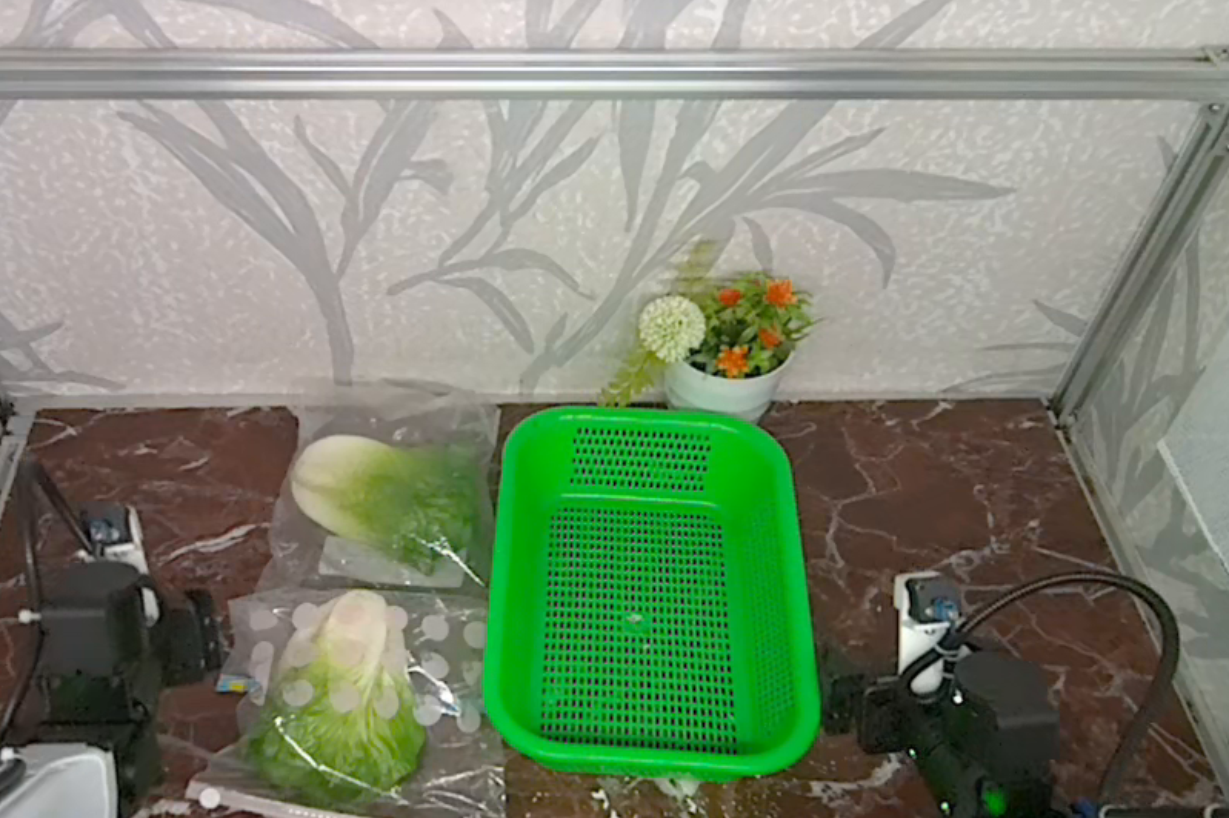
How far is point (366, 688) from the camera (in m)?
0.925
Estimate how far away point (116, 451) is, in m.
1.198
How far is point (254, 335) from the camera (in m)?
1.206
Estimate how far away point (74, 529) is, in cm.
78.9
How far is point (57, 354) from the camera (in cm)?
122.6
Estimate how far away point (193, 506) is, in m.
1.151
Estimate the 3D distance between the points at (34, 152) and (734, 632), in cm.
77.8
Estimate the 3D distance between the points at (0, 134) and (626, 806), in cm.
80.7
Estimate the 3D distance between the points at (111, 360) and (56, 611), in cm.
59.2
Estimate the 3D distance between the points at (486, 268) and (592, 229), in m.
0.114
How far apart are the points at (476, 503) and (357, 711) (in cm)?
27.7
